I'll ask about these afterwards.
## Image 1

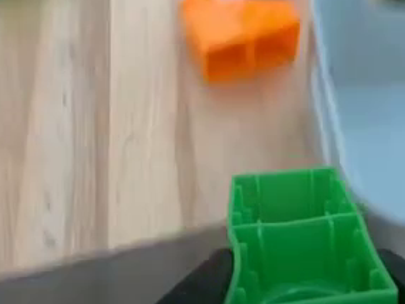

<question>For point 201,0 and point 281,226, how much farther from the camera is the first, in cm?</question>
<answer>19.0</answer>
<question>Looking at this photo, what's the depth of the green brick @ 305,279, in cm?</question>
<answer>10.7</answer>
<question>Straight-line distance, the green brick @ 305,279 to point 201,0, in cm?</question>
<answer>22.7</answer>
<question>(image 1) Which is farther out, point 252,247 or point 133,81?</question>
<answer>point 133,81</answer>
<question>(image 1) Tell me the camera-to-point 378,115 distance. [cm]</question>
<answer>27.0</answer>
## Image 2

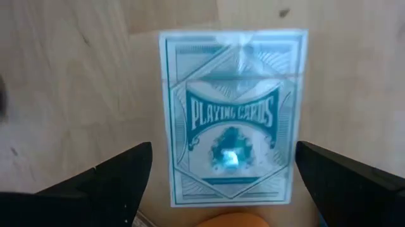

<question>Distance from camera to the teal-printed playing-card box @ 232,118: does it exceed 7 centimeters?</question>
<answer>Yes.</answer>
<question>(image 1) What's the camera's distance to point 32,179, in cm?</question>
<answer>26.2</answer>
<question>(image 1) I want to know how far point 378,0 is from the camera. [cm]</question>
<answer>33.4</answer>
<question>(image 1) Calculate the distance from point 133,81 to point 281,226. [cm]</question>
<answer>21.2</answer>
